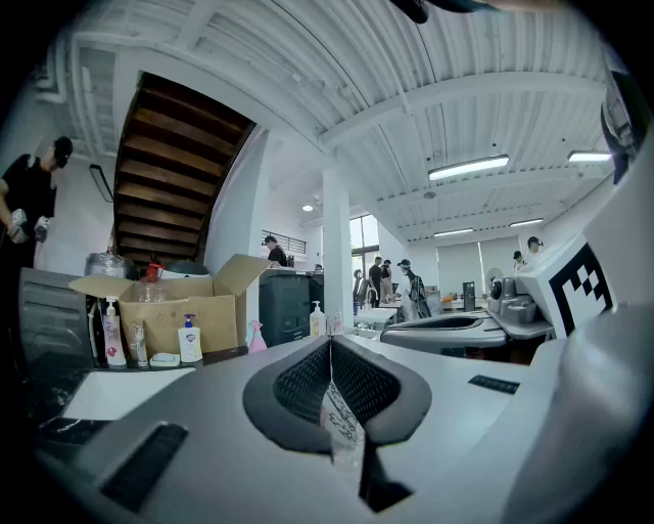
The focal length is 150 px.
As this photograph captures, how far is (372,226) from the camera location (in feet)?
16.760

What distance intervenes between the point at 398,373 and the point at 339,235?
60.38 inches

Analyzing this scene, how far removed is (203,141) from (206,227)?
144.5 centimetres

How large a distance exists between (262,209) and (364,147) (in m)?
1.589

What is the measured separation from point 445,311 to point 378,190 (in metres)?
4.868

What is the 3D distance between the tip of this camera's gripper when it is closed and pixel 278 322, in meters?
1.245

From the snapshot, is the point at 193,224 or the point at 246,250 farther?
the point at 193,224

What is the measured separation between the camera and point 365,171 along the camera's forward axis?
2189mm

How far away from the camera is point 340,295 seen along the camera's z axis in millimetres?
1461

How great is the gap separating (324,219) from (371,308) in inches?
57.08

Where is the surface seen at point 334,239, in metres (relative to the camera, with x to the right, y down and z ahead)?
(0.067, -0.221, 1.586)

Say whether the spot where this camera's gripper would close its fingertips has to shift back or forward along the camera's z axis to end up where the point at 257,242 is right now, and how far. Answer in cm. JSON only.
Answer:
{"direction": "forward", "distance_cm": 93.7}

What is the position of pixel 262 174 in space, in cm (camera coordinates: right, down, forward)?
(-53.9, -70.8, 110.5)

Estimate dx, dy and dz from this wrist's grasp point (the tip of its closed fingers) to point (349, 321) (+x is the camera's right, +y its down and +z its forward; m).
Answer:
(0.214, 0.566, 1.392)

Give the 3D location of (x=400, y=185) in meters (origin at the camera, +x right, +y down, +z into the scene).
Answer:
(1.311, -1.379, 2.504)

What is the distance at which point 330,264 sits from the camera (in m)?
1.573

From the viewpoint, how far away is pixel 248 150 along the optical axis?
140.2 centimetres

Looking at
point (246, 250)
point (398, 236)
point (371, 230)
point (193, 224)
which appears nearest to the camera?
point (246, 250)

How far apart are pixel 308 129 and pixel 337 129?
1.034 feet

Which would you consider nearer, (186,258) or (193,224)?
(193,224)

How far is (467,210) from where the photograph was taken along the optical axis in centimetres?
314.8

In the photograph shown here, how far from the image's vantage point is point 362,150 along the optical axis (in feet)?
5.848

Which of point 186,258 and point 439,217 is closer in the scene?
point 186,258

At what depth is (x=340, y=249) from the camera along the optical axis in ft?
5.005

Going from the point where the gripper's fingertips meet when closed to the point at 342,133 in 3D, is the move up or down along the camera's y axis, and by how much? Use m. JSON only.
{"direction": "up", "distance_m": 1.362}

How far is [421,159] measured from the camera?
1.594 m

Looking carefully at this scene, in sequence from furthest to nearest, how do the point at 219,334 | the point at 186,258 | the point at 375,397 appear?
the point at 186,258 → the point at 219,334 → the point at 375,397
